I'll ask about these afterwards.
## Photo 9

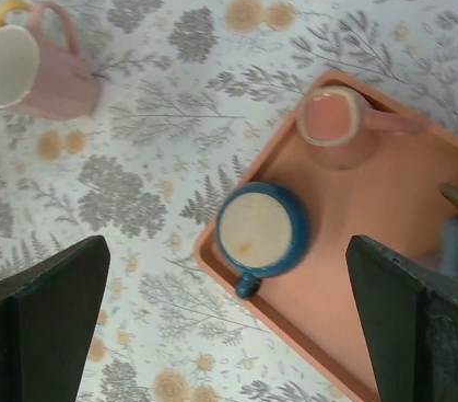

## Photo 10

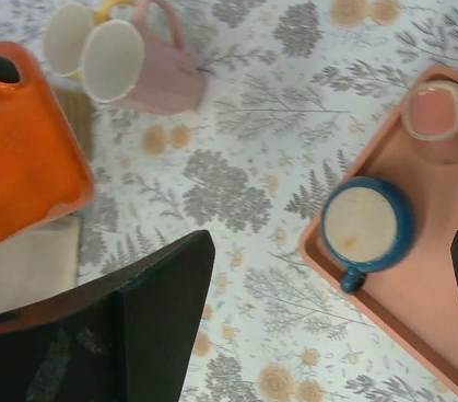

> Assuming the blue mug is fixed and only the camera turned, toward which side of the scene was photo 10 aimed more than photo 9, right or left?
Left.
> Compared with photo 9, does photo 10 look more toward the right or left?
Left.
